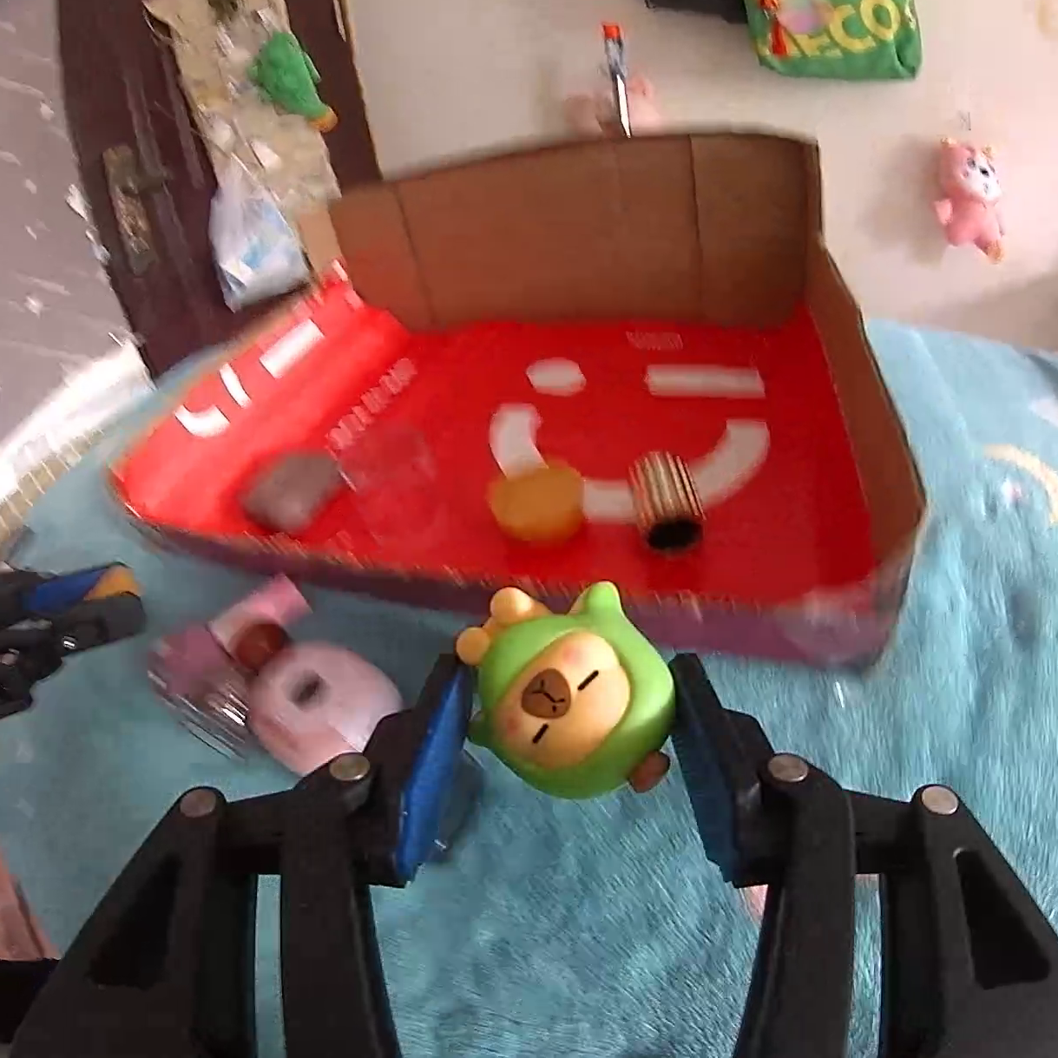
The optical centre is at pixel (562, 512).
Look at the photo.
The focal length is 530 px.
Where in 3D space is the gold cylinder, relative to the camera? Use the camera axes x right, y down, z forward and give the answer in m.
[0.035, -0.010, 0.179]
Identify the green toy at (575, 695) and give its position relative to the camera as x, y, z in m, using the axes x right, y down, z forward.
[0.002, 0.030, 0.094]
